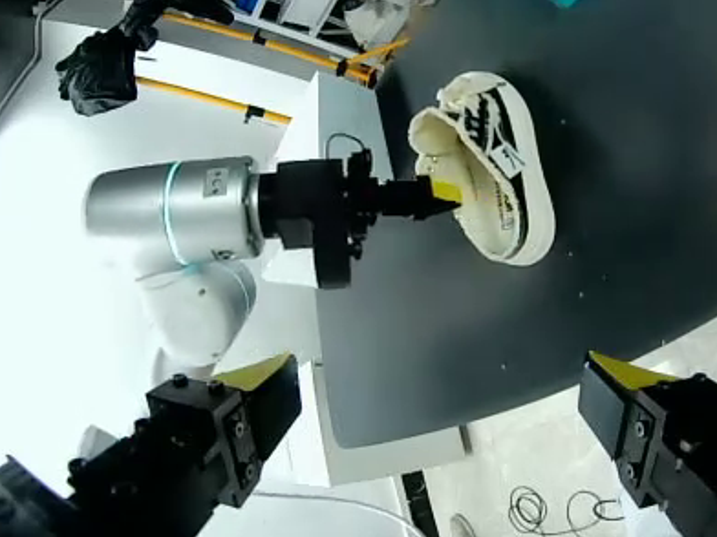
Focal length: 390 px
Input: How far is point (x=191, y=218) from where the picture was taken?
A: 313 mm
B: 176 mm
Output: A
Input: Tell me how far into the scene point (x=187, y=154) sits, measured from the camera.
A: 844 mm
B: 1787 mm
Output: B
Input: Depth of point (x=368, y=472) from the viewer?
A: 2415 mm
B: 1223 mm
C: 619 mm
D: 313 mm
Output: B
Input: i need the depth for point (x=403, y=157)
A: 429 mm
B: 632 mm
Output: B
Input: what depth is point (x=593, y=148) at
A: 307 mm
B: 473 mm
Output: A
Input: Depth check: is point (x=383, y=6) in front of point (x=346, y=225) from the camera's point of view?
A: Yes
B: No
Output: B
